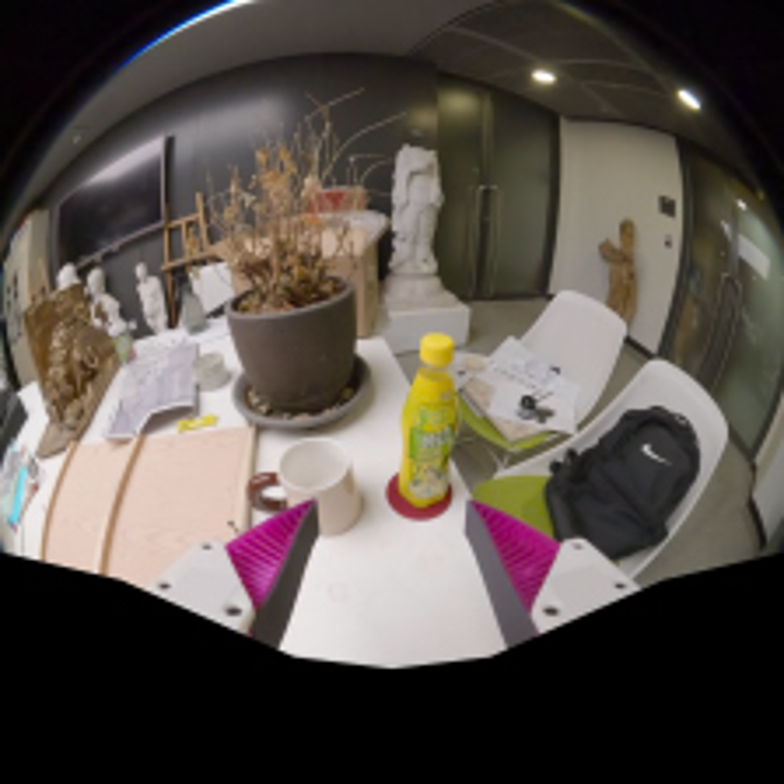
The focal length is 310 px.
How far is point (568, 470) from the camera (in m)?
0.69
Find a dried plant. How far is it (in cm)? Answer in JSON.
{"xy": [264, 253], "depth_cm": 41.9}
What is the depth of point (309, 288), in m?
0.45
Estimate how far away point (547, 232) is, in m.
3.02
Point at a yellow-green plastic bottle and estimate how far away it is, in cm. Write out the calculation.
Position in the image: (432, 411)
Edges: (403, 418), (456, 421)
Size in the image = √((456 − 403)² + (421 − 418)²) = 53 px
Actual size ≈ 5.3 cm
Depth = focal length × actual size / size in the image = 310 × 5.3 / 53 = 31.0 cm
